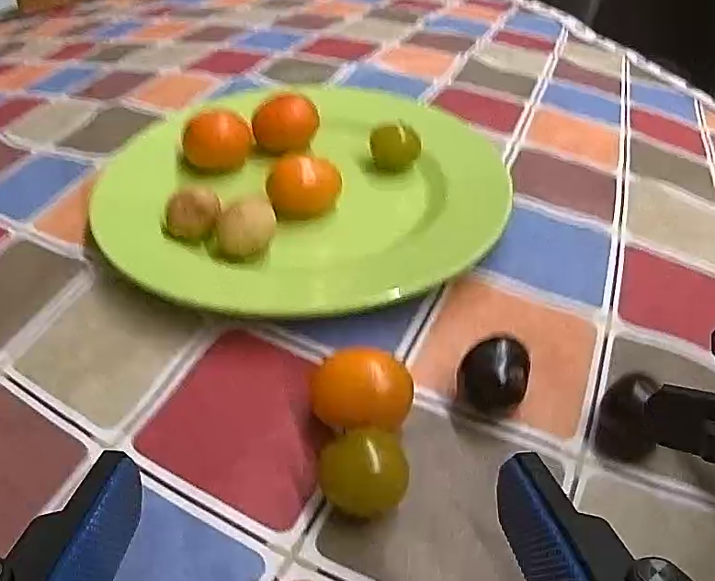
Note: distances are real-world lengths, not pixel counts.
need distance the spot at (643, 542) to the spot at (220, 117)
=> 29.0 cm
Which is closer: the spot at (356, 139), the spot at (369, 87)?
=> the spot at (356, 139)
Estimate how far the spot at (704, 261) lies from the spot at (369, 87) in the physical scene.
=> 27.8 cm
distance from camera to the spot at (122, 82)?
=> 45.3 cm
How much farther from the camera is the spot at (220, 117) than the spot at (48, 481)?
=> 13.0 cm
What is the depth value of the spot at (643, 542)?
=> 16.1 cm
